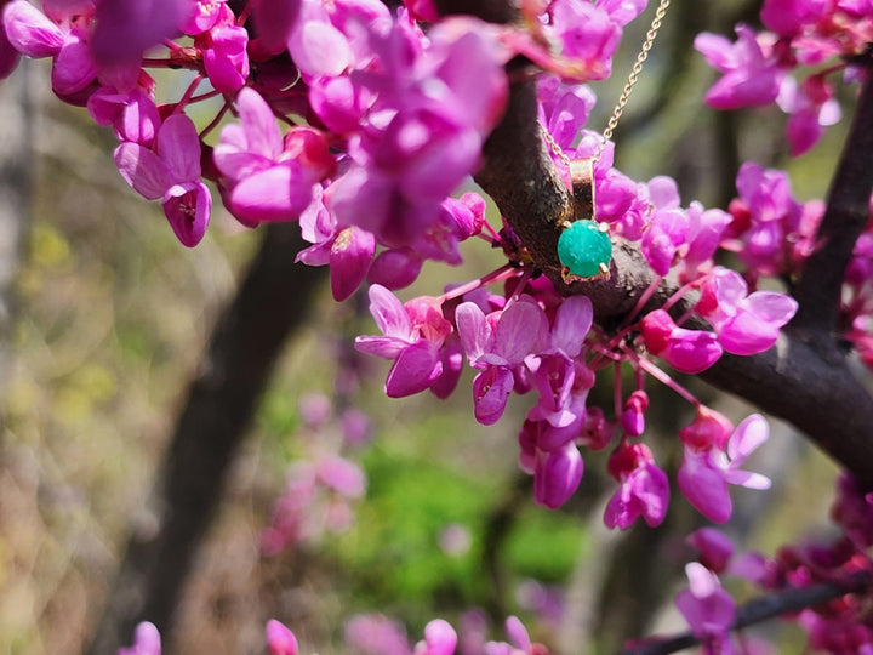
real distance the thin twig at (759, 613) to the green gemstone at (585, 249) ... 8 cm
